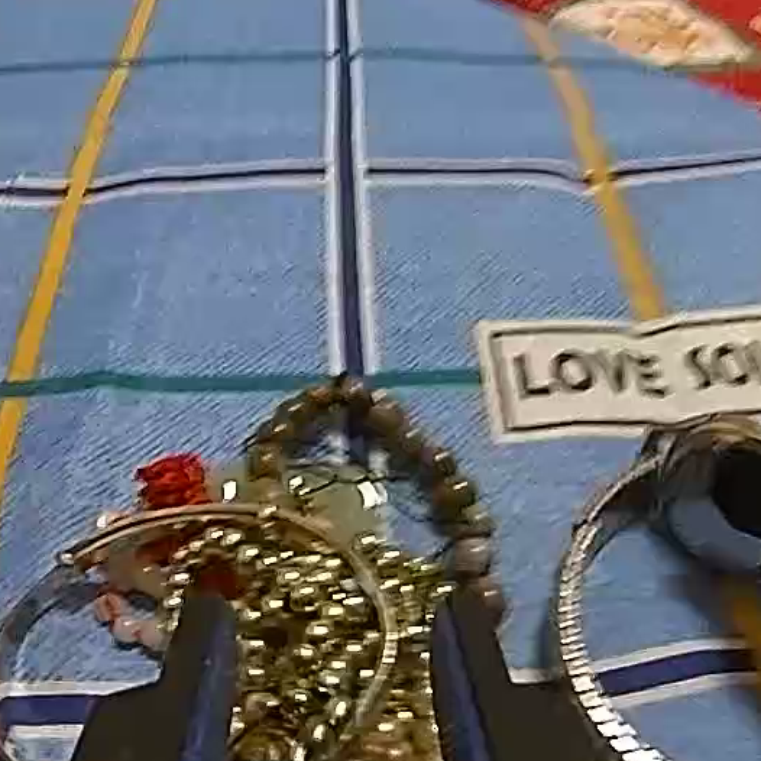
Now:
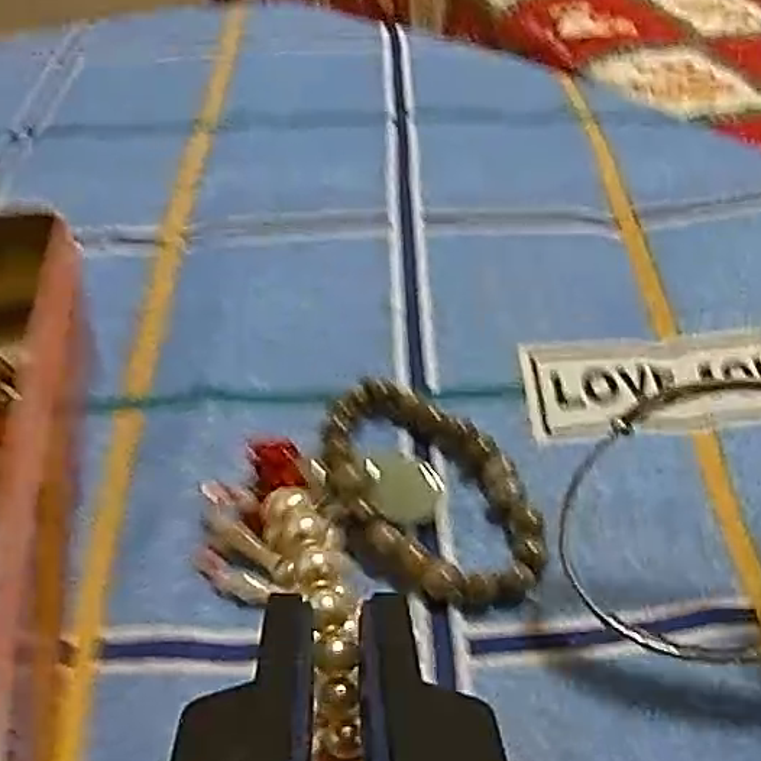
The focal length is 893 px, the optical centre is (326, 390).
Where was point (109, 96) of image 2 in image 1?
[19, 31]
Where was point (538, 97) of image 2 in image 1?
[500, 39]
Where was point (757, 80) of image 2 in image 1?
[736, 32]
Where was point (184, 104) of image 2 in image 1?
[103, 41]
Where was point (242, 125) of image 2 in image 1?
[167, 64]
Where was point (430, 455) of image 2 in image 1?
[367, 454]
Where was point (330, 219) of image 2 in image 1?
[262, 171]
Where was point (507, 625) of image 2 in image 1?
hidden
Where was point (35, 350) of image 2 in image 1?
out of view
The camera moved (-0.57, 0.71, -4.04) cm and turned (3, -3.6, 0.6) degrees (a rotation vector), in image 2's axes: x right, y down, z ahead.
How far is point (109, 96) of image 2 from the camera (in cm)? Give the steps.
Match in image 1: (19, 31)
Lens distortion: too large to triangulate
Depth ≈ 36.8 cm
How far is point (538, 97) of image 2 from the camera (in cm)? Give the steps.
Match in image 1: (500, 39)
Lens distortion: too large to triangulate
Depth ≈ 36.2 cm
